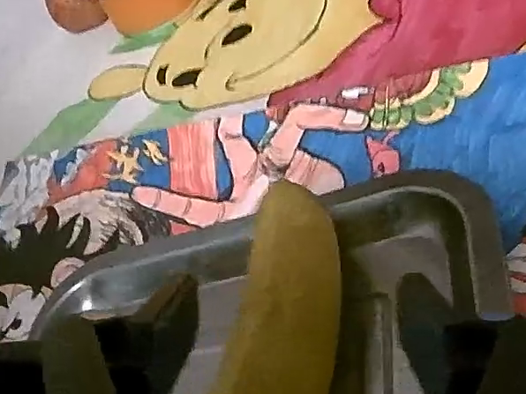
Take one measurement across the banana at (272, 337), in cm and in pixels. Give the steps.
Real size: about 3.2 cm
Edges: (235, 324), (334, 358)
Size in pixels = sqrt((334 - 235)^2 + (358 - 324)^2) = 105 px
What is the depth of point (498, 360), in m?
0.081
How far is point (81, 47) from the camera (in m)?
0.554
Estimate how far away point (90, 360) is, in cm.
8.0
